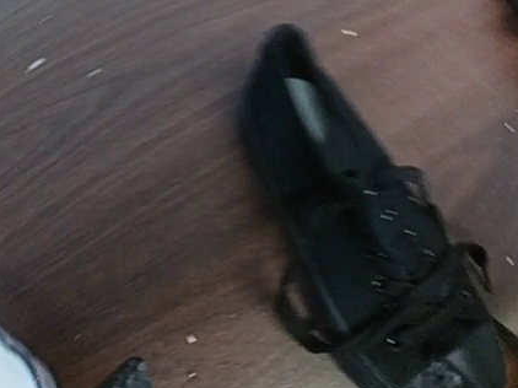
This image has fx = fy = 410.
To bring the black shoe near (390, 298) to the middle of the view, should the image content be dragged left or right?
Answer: Left.
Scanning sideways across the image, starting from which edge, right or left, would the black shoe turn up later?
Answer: Left.
